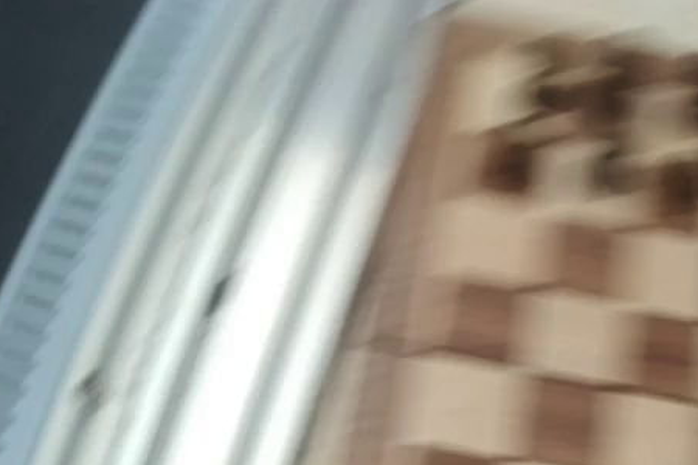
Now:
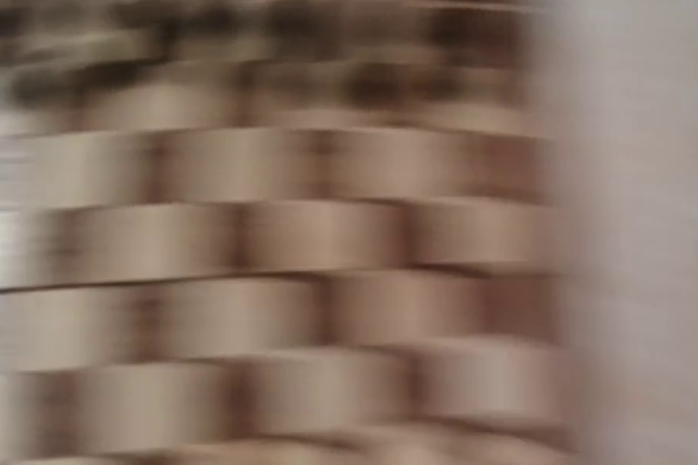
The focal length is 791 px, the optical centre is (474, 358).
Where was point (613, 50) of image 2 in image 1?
out of view
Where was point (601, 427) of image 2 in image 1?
out of view
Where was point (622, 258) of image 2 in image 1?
out of view
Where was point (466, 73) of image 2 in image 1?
out of view
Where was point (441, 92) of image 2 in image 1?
out of view
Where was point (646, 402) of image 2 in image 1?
out of view
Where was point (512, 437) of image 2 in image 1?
out of view
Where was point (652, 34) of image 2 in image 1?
out of view
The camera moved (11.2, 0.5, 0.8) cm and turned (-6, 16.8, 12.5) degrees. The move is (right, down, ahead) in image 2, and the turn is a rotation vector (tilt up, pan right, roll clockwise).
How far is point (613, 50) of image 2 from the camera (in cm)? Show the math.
Match in image 1: out of view, so can't triangulate
Depth by eye ≈ 36.0 cm
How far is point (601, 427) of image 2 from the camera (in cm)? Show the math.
Match in image 1: out of view, so can't triangulate
Depth by eye ≈ 32.4 cm
